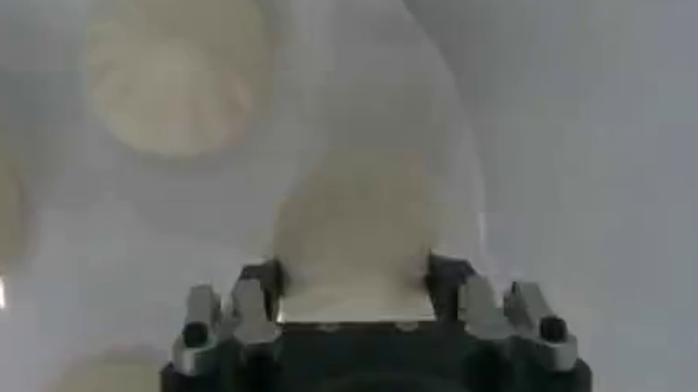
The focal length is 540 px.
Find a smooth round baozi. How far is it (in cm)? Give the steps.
Position in the image: (178, 46)
Endpoints: (84, 59), (270, 59)
Span in pixels = 270 − 84 = 186 px
Physical span ≈ 7.5 cm
Distance = focal length × physical span / span in pixels = 540 × 7.5 / 186 = 21.8 cm
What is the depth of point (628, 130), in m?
0.30
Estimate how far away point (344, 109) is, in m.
0.24
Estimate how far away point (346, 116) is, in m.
0.24
